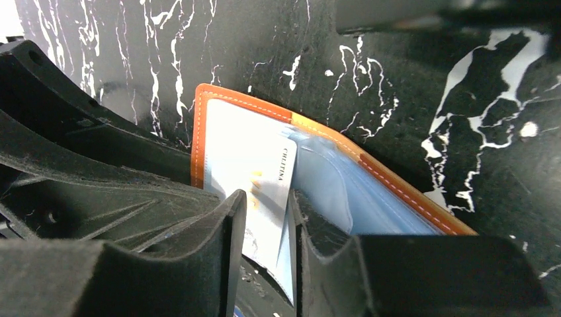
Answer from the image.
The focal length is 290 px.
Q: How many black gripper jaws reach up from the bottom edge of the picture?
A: Two black gripper jaws reach up from the bottom edge.
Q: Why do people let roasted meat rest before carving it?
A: Resting helps the meat hold on to its juices when it's cut.
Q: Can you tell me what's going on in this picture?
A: A black gripper is at a pale blue and white item with an orange-brown border, which lies on a dark surface beside some shiny black objects.
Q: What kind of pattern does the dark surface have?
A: White, marble-like veins
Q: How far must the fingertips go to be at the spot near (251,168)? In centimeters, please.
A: 1.7
